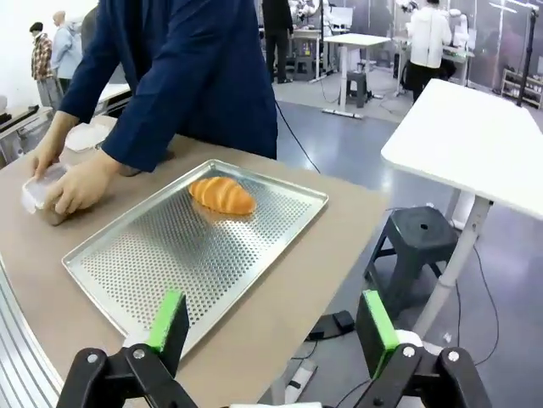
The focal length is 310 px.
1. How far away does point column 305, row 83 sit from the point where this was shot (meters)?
4.455 m
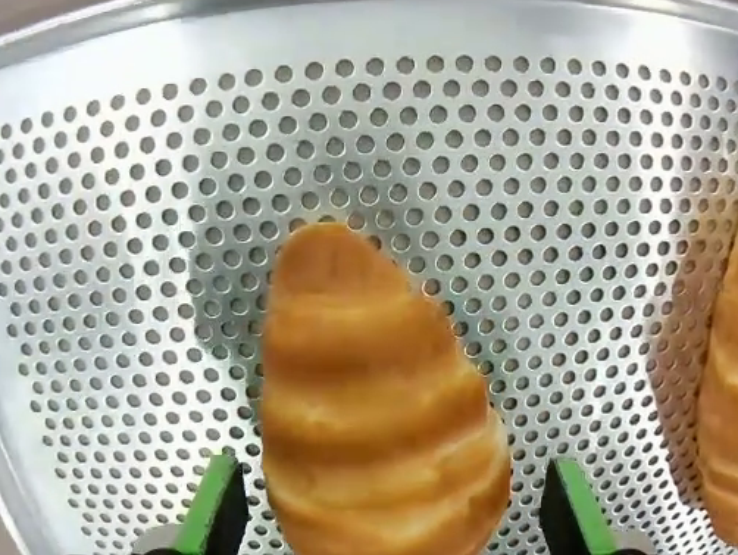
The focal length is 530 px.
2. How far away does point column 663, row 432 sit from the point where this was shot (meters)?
0.174 m
